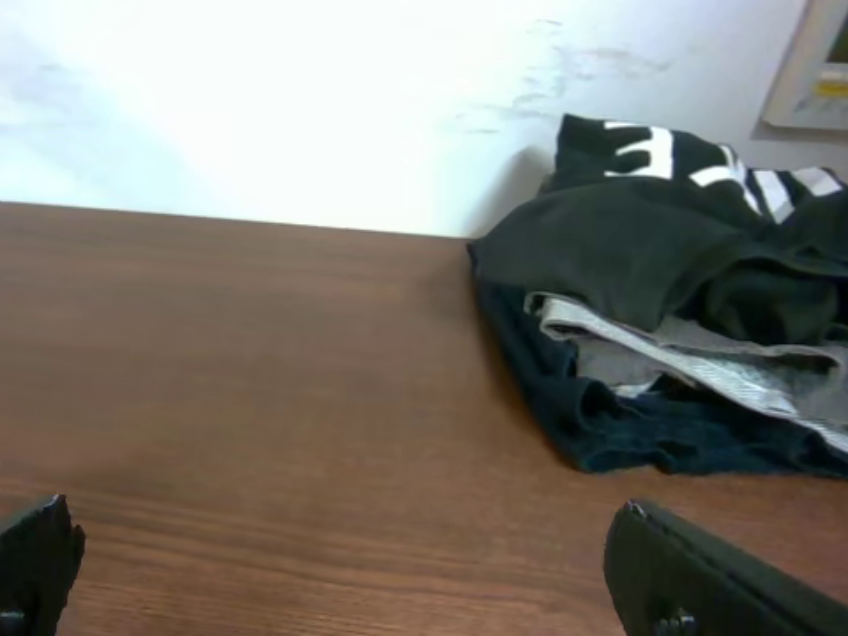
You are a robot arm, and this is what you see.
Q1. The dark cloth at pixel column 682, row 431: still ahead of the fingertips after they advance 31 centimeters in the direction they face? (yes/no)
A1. No.

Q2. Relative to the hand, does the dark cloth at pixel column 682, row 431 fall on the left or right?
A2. Right!

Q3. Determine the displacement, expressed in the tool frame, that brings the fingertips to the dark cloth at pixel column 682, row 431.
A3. 20.1 centimeters to the right, then 13.1 centimeters down, then 20.8 centimeters forward.

